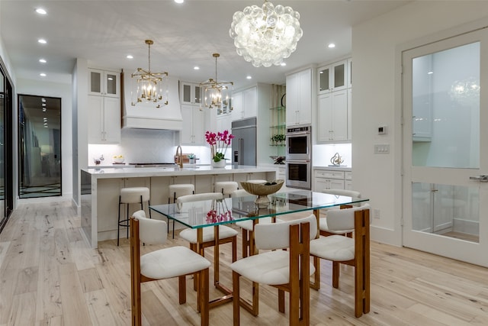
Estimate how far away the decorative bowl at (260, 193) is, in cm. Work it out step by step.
Edge pixels: (240, 184), (284, 182)
Actual span ≈ 34.1 cm
Span in the image = √((284 − 240)² + (184 − 182)²) = 44 px
Focal length ≈ 300 px
Depth = focal length × actual span ÷ span in the image = 300 × 34.1 ÷ 44 = 232.5 cm
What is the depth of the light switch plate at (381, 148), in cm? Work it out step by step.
Edge pixels: (374, 148), (389, 148)
Actual span ≈ 19.8 cm
Span in the image = 389 − 374 = 15 px
Depth = focal length × actual span ÷ span in the image = 300 × 19.8 ÷ 15 = 396.0 cm
